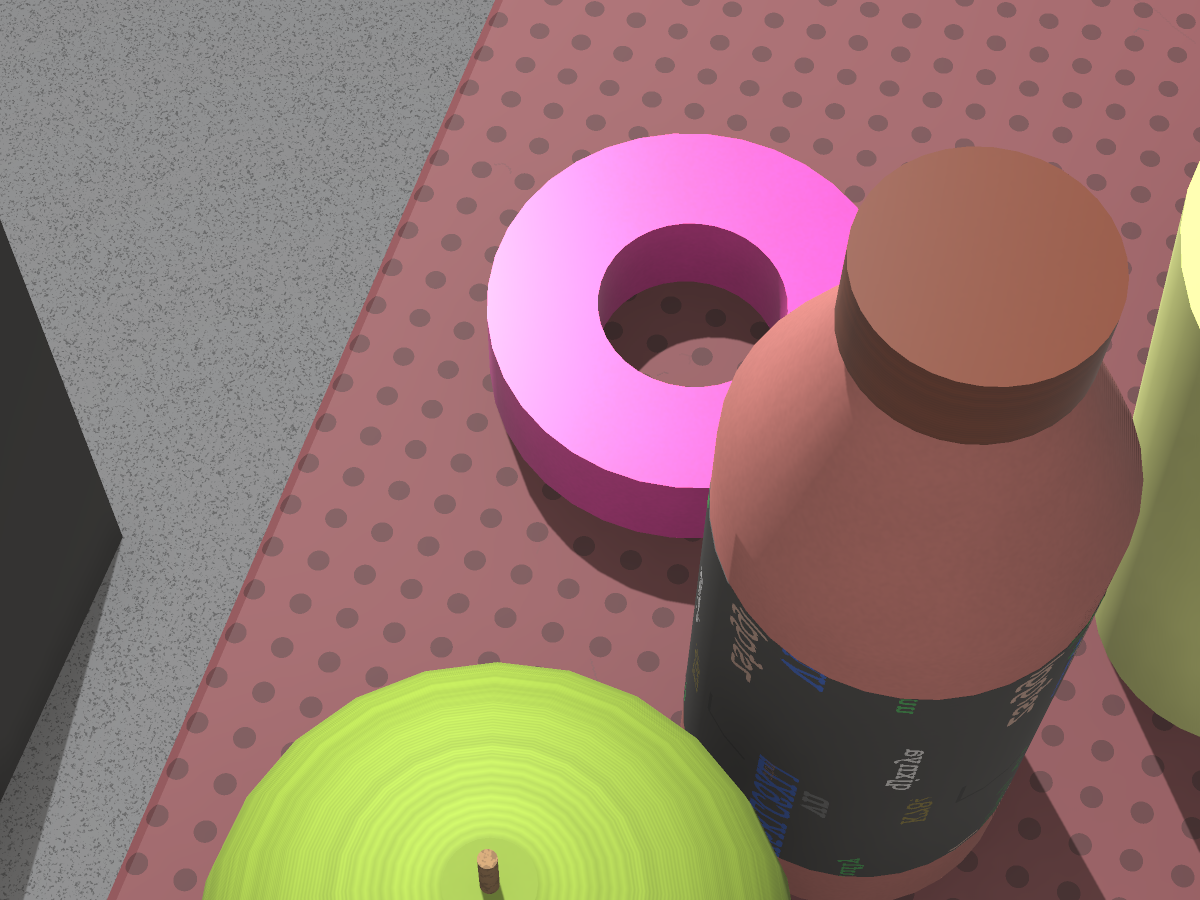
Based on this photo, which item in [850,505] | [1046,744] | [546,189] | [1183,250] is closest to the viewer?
[850,505]

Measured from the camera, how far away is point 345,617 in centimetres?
39.2

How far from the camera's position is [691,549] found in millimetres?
399

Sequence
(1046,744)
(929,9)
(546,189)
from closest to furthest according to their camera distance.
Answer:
1. (1046,744)
2. (546,189)
3. (929,9)

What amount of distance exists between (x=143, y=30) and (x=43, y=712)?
1.369ft

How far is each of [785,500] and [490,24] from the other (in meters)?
0.196

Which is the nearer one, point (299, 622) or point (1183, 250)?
point (1183, 250)

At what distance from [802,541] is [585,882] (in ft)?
0.173

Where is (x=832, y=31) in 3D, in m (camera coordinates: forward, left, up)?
(0.449, -0.044, 0.079)

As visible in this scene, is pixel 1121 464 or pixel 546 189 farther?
pixel 546 189

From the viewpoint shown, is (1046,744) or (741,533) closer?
(741,533)

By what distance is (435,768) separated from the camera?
11.91 inches

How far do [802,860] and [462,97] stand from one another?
0.163 metres

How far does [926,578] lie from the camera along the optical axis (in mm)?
273

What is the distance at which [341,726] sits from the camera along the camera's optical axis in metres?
0.317

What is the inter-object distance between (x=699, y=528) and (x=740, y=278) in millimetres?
48

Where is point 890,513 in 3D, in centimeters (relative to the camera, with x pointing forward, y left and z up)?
(26.9, -3.3, -0.7)

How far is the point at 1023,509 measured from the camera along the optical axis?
26.8 centimetres

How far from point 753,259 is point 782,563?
0.135m

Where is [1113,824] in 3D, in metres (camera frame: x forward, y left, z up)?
(0.378, -0.082, -0.060)

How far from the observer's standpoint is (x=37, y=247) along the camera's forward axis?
1294 millimetres

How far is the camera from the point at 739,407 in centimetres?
28.9

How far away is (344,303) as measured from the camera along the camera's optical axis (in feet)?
4.203
